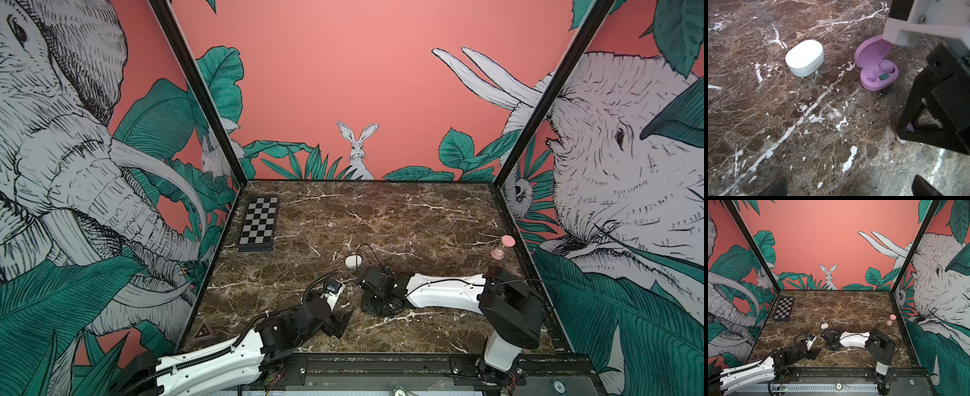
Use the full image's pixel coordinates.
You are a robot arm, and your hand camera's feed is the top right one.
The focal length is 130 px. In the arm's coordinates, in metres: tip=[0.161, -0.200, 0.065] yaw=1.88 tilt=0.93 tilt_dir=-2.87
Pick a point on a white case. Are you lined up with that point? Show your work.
White case: at (804, 57)
Where the gripper would land if lowered vertically: (844, 181)
Gap right in the image ≈ -0.058 m
Gap up in the image ≈ 0.150 m
Image right, in the arm's axes = (cos(yaw), sin(yaw)) = (cos(1.88), sin(1.88)) = (-0.304, 0.953)
Image up, in the arm's axes = (-sin(yaw), cos(yaw)) = (-0.953, -0.304)
Move = gap right × image right + gap up × image up = -0.058 × (-0.304, 0.953) + 0.150 × (-0.953, -0.304) = (-0.125, -0.101) m
Goal = tip + move = (0.161, -0.200) + (-0.125, -0.101) = (0.036, -0.301) m
Distance to move = √((-0.125)² + (-0.101)²) = 0.161 m
Lined up (within 0.02 m)? 0.161 ≥ 0.02, so no
